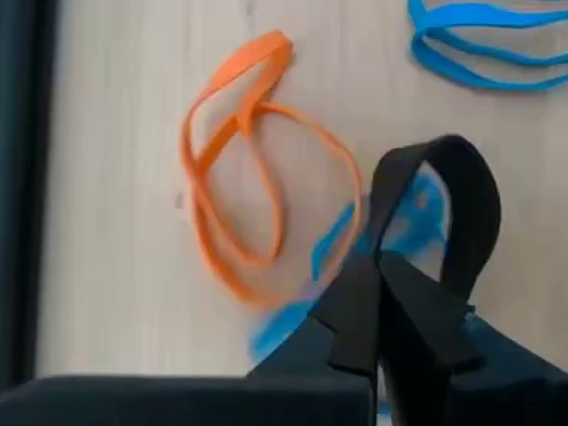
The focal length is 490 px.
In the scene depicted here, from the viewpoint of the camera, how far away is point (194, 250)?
15.9 cm

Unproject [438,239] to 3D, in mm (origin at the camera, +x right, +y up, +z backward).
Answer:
(47, -8, -144)

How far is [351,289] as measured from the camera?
84mm

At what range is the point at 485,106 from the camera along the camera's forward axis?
14.1 cm

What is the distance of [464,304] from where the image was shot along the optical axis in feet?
0.251

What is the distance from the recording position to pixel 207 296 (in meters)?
0.159

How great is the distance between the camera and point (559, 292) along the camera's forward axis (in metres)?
0.142

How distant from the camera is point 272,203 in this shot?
0.151 metres

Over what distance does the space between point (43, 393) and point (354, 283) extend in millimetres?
57

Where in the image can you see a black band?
[458,206]

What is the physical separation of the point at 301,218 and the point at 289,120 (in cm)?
3.0

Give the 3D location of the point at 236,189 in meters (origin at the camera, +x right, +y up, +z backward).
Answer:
(-0.014, 0.007, -0.155)

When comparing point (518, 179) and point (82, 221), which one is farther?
point (82, 221)

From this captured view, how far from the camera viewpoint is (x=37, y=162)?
0.162 m

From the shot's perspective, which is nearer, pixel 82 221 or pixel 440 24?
pixel 440 24

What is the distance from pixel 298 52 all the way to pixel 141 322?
99 millimetres

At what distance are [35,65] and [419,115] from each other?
119 mm

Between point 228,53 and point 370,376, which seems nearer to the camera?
point 370,376
